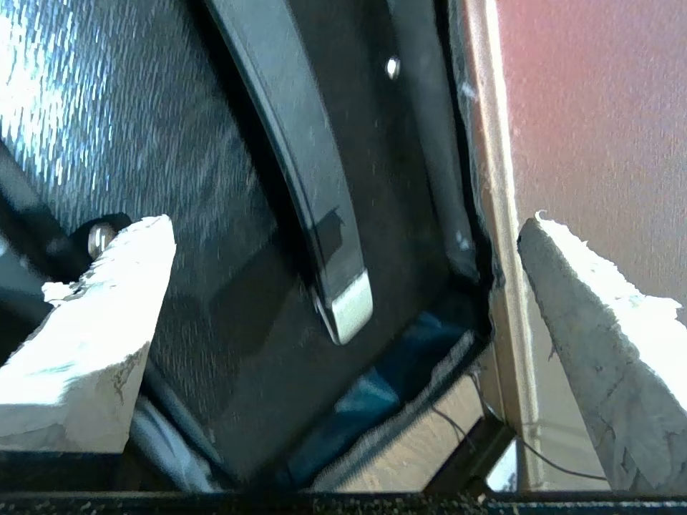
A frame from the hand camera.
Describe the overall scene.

A black, textured case with metal fittings fills much of the left and middle of the view, and bright light shines off its upper left. A smooth reddish-brown to tan surface with a raised strip along its edge is on the right. Two gripper fingers covered in rough white material reach in from the left and right, and a thin dark wire runs near the bottom.

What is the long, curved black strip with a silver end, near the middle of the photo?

A carrying handle

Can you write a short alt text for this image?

A robot gripper's white-wrapped fingers in front of a black case next to a reddish-brown surface.

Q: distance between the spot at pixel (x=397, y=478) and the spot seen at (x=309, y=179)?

Around 51.2 cm, point to point.

